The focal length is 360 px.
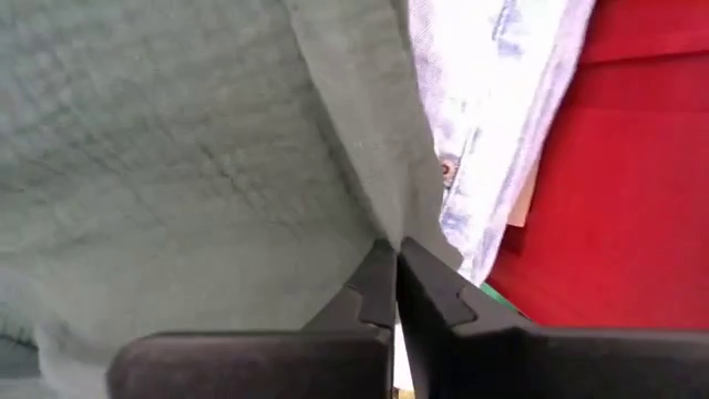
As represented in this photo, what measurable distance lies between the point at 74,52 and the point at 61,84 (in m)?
0.011

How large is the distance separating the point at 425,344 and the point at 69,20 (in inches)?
5.18

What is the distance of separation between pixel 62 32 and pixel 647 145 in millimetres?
228

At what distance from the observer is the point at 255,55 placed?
0.379 ft

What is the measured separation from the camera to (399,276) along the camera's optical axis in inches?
3.48

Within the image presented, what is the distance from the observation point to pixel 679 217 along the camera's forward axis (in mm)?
149

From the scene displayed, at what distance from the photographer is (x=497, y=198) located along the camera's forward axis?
0.563ft

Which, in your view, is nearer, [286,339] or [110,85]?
[286,339]

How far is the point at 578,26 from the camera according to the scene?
0.515 feet

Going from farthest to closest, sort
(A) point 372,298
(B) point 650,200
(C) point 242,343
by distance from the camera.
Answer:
(B) point 650,200 → (A) point 372,298 → (C) point 242,343

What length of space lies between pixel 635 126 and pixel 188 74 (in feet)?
0.632

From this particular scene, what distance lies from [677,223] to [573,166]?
0.184 ft

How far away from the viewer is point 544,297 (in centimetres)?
21.7

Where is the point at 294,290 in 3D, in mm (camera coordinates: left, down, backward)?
(23, 36, -143)

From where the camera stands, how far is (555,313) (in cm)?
21.1

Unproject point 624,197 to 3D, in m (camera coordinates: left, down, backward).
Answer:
(-0.130, -0.001, -0.171)

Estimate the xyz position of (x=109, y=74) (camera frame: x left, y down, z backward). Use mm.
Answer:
(76, -39, -110)

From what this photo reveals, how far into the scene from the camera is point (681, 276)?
0.148 meters

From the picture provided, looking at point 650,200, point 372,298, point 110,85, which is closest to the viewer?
point 372,298

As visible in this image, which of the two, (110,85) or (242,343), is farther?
(110,85)

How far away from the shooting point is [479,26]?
5.61 inches

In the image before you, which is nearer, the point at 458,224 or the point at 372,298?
the point at 372,298

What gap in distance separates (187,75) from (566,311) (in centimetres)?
22.2
